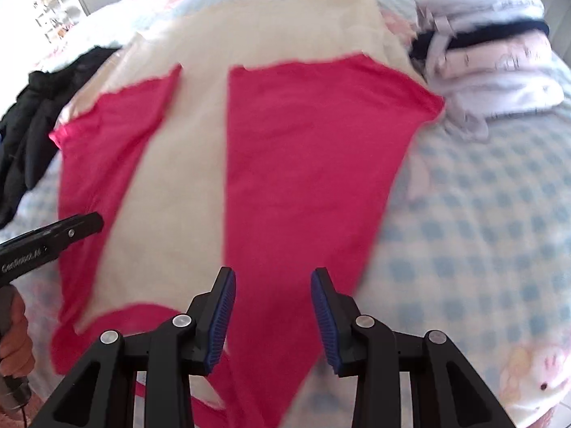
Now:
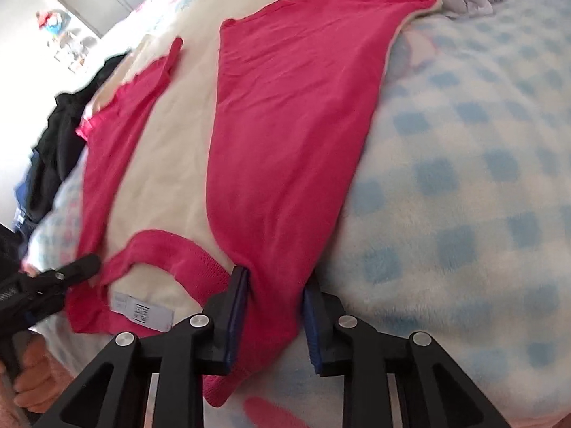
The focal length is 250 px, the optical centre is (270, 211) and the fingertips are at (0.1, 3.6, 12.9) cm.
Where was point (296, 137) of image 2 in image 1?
[308, 264]
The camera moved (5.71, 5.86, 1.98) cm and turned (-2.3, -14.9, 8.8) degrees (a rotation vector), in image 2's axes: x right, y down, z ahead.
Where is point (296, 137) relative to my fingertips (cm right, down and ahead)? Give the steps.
Match in image 1: (308, 264)
Lens distortion: small
With the camera's turn undone = (308, 264) rotated by (2.3, 14.9, -8.8) degrees = (386, 245)
Shift in y = 245 − 137 = 108 px
Pixels from centre = 245 − 211 = 34 px
Depth = (focal length × move down − pixels from centre × move ahead) / shift = (250 × 5.86 − 34 × 1.98) / 108 = (1465 − 67.32) / 108 = 1397.68 / 108 = 12.9 cm
Right of the camera ≈ 1.4 cm
Down from the camera ≈ -4.0 cm
From the fingertips = (right, down, depth) − fingertips = (1.4, -4.0, 12.9) − (0.1, 3.6, 12.9) = (1.3, -7.6, 0.0) cm
Between the fingers? no
